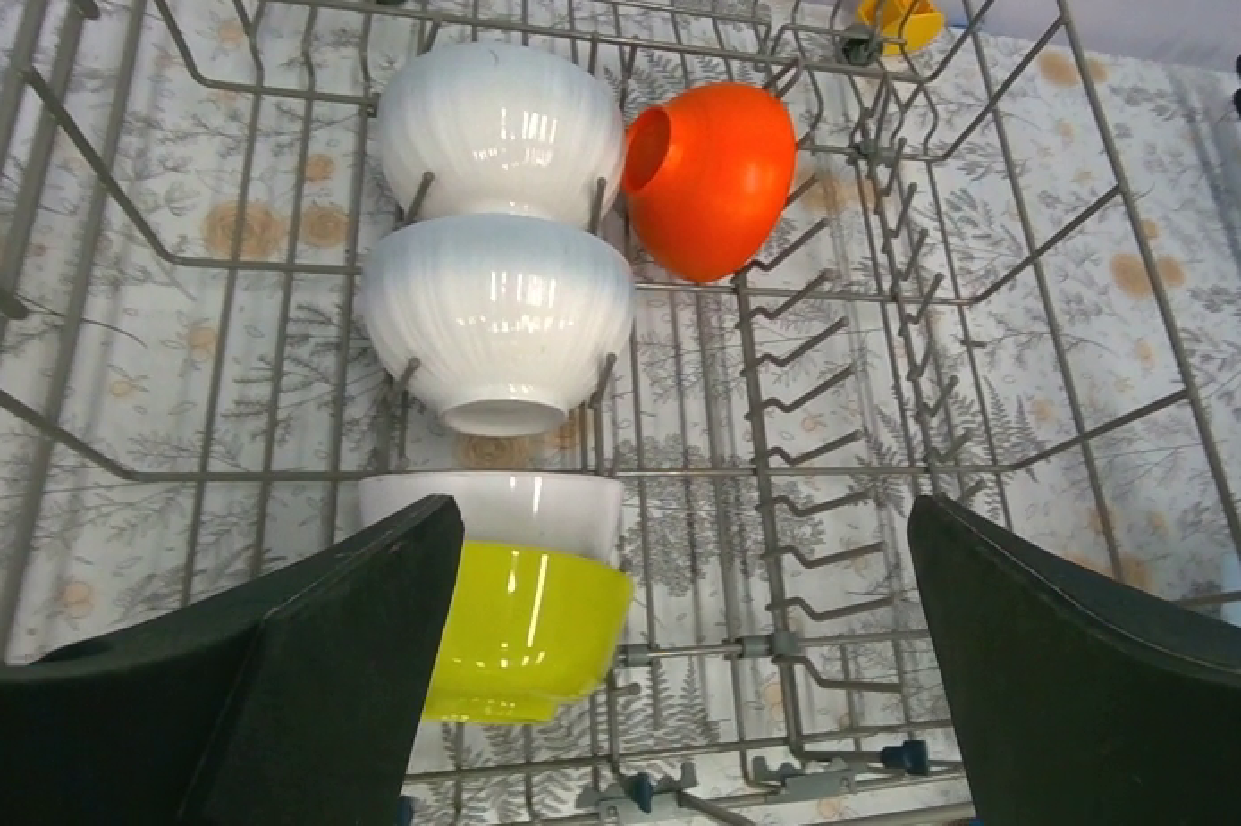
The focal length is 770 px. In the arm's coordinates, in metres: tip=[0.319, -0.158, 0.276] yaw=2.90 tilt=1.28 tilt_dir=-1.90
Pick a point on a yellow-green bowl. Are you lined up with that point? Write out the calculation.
Yellow-green bowl: at (542, 601)
Where the gripper would land if lowered straight down: (583, 602)
Offset right in the image ≈ -0.014 m
Offset up in the image ≈ 0.000 m
Image right, in the arm's axes = (cos(yaw), sin(yaw)) = (cos(2.90), sin(2.90)) = (-0.971, 0.239)
Image up, in the arm's axes = (-sin(yaw), cos(yaw)) = (-0.239, -0.971)
Move = offset right × image right + offset up × image up = -0.014 × (-0.971, 0.239) + 0.000 × (-0.239, -0.971) = (0.014, -0.003) m
Target = tip + move = (0.319, -0.158) + (0.014, -0.003) = (0.333, -0.161) m
Distance to move = √(0.014² + (-0.003)²) = 0.014 m
Lined up (within 0.02 m)? 0.014 < 0.02, so yes
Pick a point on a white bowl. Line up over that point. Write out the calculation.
White bowl: at (499, 118)
Where the gripper would land if lowered straight down: (583, 602)
Offset right in the image ≈ -0.049 m
Offset up in the image ≈ 0.199 m
Image right, in the arm's axes = (cos(yaw), sin(yaw)) = (cos(2.90), sin(2.90)) = (-0.971, 0.239)
Image up, in the arm's axes = (-sin(yaw), cos(yaw)) = (-0.239, -0.971)
Move = offset right × image right + offset up × image up = -0.049 × (-0.971, 0.239) + 0.199 × (-0.239, -0.971) = (0.000, -0.205) m
Target = tip + move = (0.319, -0.158) + (0.000, -0.205) = (0.319, -0.363) m
Distance to move = √(0.000² + (-0.205)²) = 0.205 m
Lined up to begin with (within 0.02 m)? 0.205 ≥ 0.02, so no
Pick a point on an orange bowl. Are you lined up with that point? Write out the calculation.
Orange bowl: at (710, 160)
Where the gripper would land if lowered straight down: (583, 602)
Offset right in the image ≈ 0.054 m
Offset up in the image ≈ 0.221 m
Image right, in the arm's axes = (cos(yaw), sin(yaw)) = (cos(2.90), sin(2.90)) = (-0.971, 0.239)
Image up, in the arm's axes = (-sin(yaw), cos(yaw)) = (-0.239, -0.971)
Move = offset right × image right + offset up × image up = 0.054 × (-0.971, 0.239) + 0.221 × (-0.239, -0.971) = (-0.105, -0.202) m
Target = tip + move = (0.319, -0.158) + (-0.105, -0.202) = (0.214, -0.360) m
Distance to move = √((-0.105)² + (-0.202)²) = 0.228 m
Lined up (within 0.02 m)? 0.228 ≥ 0.02, so no
